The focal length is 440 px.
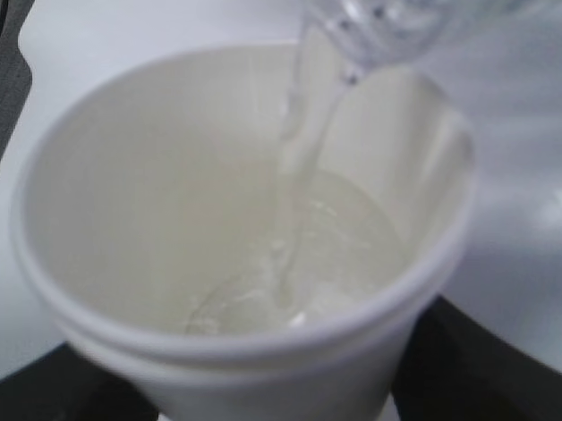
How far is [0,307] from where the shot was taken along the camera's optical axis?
17.7 centimetres

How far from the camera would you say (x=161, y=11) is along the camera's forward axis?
286 millimetres

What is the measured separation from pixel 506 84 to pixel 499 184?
0.216ft

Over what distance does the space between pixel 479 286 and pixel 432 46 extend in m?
0.147

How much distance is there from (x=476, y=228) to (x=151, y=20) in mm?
233

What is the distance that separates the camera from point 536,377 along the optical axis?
69 millimetres

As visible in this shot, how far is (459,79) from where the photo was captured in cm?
22.5

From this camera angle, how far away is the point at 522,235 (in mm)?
170

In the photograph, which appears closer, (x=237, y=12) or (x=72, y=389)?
(x=72, y=389)

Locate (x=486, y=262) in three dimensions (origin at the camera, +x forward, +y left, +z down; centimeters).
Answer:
(16.5, -7.6, 1.9)

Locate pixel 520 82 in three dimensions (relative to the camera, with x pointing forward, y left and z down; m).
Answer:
(0.218, -0.119, -0.064)

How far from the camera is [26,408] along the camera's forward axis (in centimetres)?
6.5

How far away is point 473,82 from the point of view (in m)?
0.223

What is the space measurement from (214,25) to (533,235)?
8.45 inches

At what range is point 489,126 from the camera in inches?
8.05

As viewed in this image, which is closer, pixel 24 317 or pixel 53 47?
pixel 24 317

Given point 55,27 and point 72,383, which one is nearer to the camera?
point 72,383

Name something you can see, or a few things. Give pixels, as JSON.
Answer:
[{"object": "stream", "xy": [302, 149]}, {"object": "cup", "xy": [236, 256]}]
